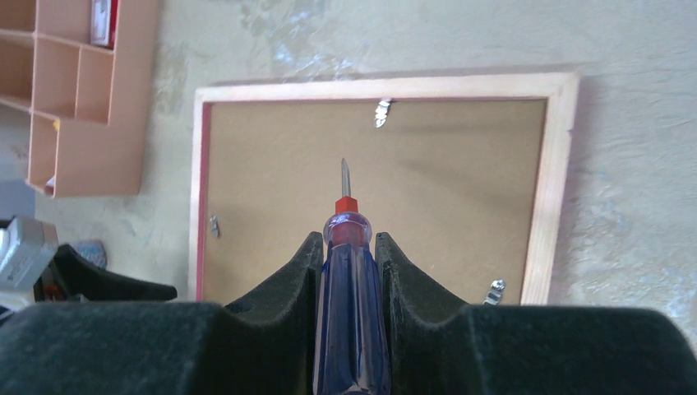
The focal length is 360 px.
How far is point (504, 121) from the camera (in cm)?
22.9
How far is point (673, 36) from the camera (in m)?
0.194
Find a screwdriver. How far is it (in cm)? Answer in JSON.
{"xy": [352, 360], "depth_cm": 9.5}
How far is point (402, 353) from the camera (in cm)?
7.0
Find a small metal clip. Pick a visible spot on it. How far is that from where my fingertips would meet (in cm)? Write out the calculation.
Where the fingertips would meet: pixel (351, 240), depth ≈ 15.0 cm
Small metal clip: pixel (383, 106), depth ≈ 26.9 cm
Forward = object depth − fingertip depth = 26.9 − 15.0 = 11.9 cm
Right of the fingertips ≈ 2.3 cm
Down from the fingertips ≈ -8.8 cm
Straight-line distance = √(forward² + right² + down²) = √(11.9² + 2.3² + (-8.8)²) = 15.0 cm
